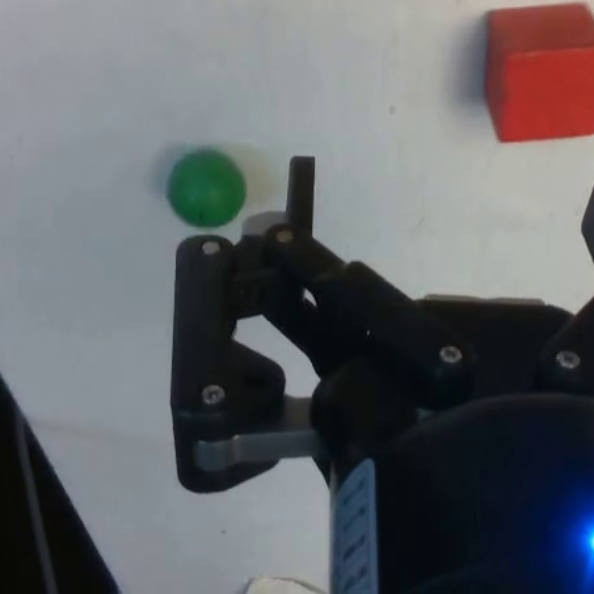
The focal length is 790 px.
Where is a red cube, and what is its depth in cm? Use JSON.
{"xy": [547, 50], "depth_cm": 37.0}
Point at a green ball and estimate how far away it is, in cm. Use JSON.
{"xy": [206, 186], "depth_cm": 42.7}
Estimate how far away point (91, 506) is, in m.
0.698
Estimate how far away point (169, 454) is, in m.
0.652
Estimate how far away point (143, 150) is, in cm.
45.3
